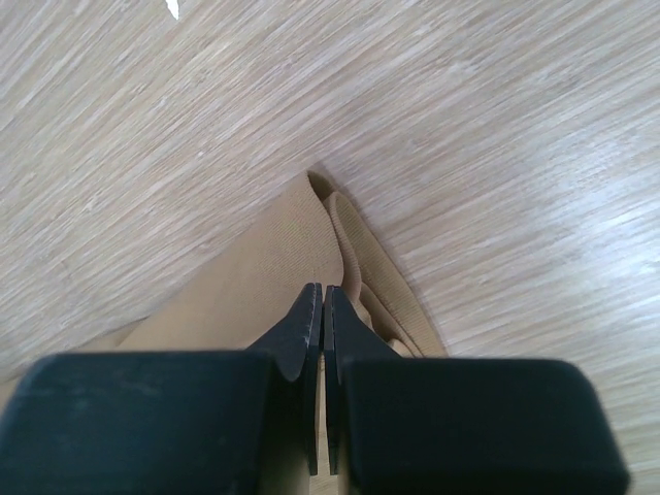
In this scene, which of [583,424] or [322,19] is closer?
[583,424]

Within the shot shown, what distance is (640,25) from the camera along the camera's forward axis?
0.546 ft

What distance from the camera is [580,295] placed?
19.1 centimetres

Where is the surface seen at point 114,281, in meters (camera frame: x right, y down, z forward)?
(-0.155, 0.024, 0.288)

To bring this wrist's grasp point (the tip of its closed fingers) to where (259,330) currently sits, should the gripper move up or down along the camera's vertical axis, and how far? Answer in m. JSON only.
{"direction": "down", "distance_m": 0.032}

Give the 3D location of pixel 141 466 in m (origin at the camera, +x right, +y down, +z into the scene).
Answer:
(-0.014, 0.016, 0.029)

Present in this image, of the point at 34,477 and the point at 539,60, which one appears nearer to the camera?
the point at 34,477

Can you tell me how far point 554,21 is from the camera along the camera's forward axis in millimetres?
176

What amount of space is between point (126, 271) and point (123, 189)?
2.27 inches

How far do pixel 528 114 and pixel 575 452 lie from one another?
0.188m

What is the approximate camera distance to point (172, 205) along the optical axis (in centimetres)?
26.0

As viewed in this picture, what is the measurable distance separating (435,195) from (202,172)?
0.141 meters

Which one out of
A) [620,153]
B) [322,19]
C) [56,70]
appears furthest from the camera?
[56,70]

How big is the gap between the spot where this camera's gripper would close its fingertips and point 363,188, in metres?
0.086

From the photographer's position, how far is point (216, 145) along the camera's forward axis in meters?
0.242

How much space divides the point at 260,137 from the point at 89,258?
0.542 ft

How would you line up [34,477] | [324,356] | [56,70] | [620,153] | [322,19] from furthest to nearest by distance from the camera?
[56,70] → [322,19] → [620,153] → [324,356] → [34,477]

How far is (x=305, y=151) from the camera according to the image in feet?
0.734

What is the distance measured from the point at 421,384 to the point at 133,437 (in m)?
0.023

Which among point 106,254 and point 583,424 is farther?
point 106,254

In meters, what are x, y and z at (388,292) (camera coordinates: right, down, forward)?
(0.030, 0.024, 0.213)

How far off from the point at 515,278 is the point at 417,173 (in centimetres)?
7.2

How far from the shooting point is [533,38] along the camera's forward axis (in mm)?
179

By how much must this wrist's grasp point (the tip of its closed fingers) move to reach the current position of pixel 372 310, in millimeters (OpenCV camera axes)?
(24, 16, 63)

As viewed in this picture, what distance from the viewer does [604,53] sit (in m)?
0.172

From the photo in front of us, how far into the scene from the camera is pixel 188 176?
0.252 meters

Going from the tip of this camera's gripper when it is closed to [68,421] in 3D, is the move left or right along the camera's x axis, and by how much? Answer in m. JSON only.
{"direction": "left", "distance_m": 0.018}
